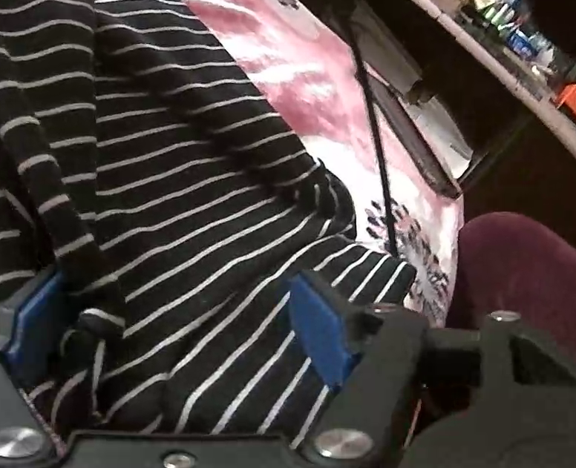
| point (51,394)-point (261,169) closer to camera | point (51,394) |
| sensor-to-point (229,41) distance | 38.5 cm |
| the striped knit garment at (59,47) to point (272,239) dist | 11.8 cm |
